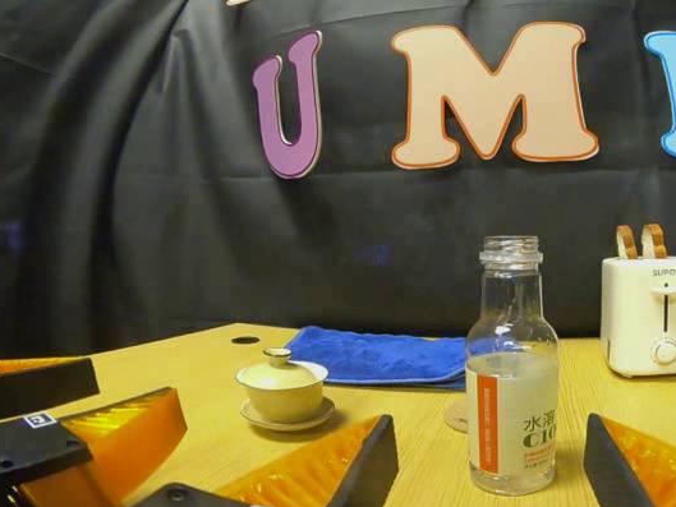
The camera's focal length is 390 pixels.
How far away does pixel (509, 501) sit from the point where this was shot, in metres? 0.196 metres
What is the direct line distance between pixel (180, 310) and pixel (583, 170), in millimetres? 921 millimetres
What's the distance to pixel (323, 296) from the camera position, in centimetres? 75.8 centimetres
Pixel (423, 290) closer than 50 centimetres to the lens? no
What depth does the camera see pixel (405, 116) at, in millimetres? 640 millimetres
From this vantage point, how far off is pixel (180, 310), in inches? 34.3 inches
